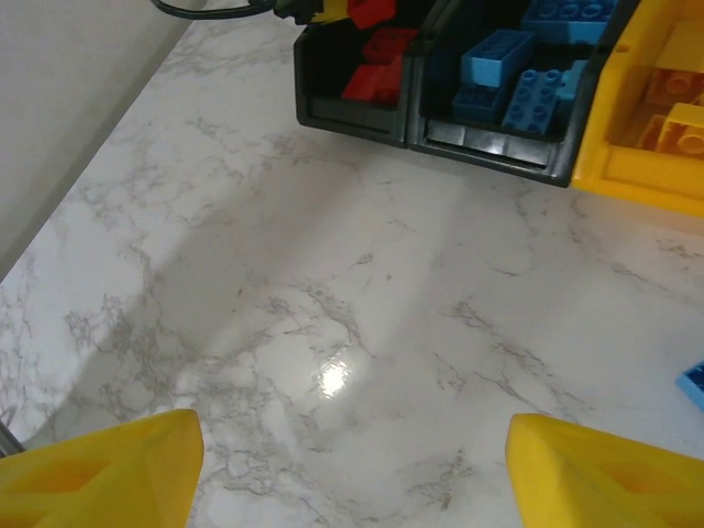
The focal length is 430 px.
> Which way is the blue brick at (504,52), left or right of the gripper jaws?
right
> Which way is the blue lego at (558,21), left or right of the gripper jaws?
right
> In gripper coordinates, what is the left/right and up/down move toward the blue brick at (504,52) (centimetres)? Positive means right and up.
11.0, 8.4
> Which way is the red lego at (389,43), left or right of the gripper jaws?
right
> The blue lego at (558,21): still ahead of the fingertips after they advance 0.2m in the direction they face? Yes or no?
yes
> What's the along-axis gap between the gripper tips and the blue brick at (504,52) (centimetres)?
29.0
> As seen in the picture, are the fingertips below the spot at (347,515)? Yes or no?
no
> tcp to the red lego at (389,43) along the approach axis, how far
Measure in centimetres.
37.9
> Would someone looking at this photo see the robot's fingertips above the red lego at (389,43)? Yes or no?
no
